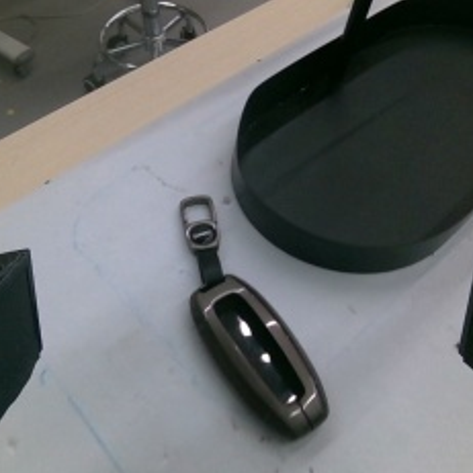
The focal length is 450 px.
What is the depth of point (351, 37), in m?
0.319
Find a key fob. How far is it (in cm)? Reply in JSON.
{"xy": [248, 336], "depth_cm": 22.0}
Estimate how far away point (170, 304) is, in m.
0.249
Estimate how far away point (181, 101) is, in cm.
36.9
